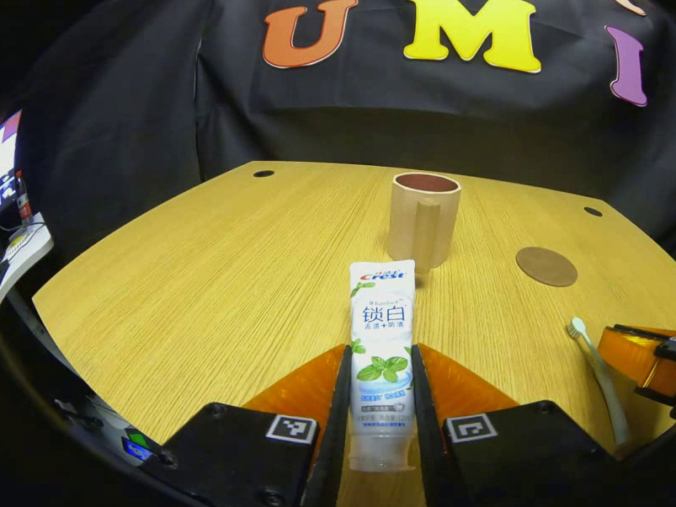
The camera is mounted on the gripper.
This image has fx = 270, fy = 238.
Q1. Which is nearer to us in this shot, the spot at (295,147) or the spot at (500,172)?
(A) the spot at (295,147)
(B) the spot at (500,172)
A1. B

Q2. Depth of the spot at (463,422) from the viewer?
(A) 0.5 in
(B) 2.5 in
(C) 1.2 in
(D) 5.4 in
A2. B

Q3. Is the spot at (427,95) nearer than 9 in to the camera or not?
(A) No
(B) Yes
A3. A

